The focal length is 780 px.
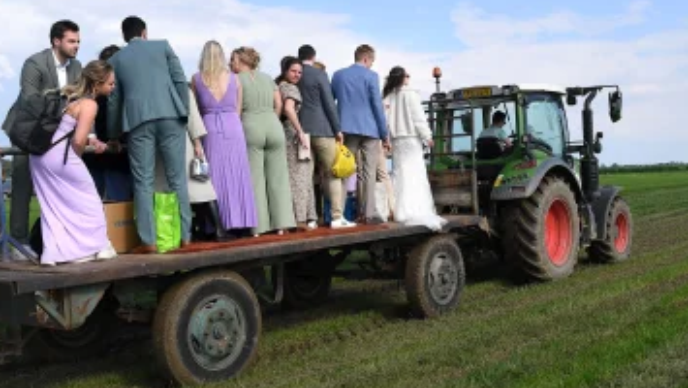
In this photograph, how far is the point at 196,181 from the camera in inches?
240

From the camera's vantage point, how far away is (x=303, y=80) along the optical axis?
716 cm

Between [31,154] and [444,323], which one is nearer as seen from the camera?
[31,154]

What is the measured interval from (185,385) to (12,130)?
2.05 metres

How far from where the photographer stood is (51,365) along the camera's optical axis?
6.41 meters

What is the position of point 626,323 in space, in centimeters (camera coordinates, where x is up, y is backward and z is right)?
(-111, -652, 243)

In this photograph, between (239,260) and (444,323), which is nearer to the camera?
(239,260)

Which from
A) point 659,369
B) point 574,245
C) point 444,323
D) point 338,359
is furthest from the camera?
point 574,245

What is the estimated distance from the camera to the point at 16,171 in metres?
5.93

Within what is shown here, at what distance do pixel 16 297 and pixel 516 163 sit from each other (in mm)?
5918

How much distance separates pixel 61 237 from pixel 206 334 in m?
1.14

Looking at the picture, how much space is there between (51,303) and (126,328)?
2642 millimetres

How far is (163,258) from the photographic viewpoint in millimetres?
5246

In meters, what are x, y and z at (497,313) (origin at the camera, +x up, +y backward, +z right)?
(-1.15, -7.45, 1.48)

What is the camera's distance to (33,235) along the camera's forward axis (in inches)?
244

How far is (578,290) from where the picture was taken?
27.5 feet

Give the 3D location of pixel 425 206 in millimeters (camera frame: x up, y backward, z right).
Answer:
(-123, -7558, 797)

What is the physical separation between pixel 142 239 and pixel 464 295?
4129 millimetres

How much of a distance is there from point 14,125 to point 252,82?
1897 mm

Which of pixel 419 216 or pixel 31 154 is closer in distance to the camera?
pixel 31 154

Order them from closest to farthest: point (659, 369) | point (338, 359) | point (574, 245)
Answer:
point (659, 369) < point (338, 359) < point (574, 245)

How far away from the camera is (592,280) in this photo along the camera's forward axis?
9.05m

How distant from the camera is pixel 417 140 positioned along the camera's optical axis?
7.89 m
